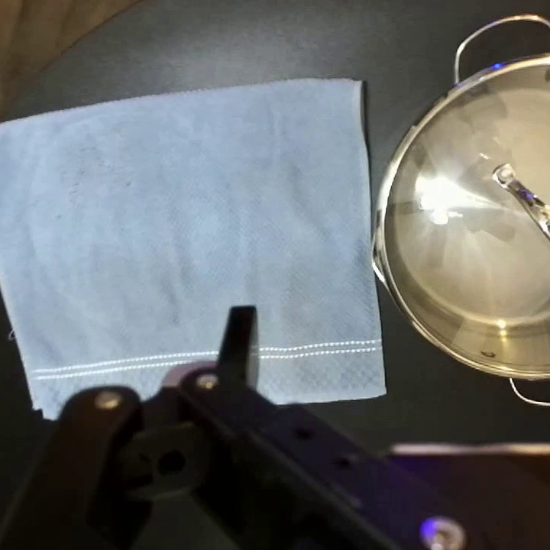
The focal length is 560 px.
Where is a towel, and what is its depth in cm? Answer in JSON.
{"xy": [173, 207], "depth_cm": 58.0}
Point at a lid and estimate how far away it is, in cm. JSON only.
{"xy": [519, 234], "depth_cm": 54.8}
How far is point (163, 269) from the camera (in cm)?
59.7
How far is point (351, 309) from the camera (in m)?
0.579
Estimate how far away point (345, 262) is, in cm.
56.8
